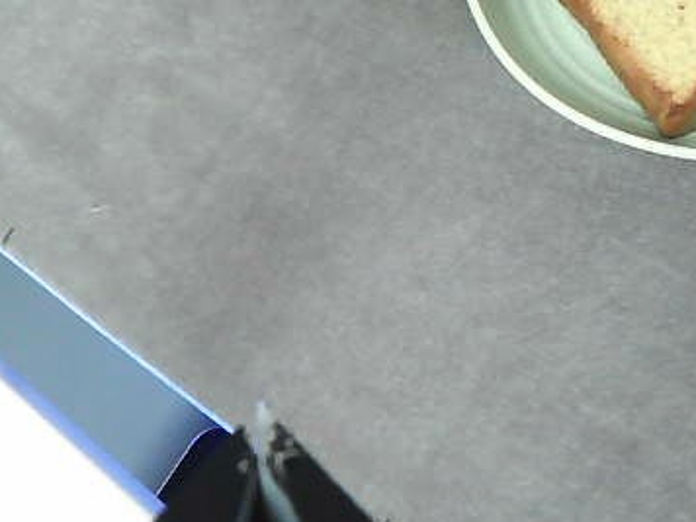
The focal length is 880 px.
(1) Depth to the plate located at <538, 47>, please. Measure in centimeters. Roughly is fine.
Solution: 34 cm
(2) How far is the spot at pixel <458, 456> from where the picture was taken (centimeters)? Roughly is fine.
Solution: 31 cm
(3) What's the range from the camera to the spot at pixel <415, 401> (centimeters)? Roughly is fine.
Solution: 31 cm
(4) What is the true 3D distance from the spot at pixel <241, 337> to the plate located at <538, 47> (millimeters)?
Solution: 155 mm
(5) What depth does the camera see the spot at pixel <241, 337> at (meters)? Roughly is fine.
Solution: 0.34 m
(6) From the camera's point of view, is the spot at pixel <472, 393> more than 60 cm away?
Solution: no
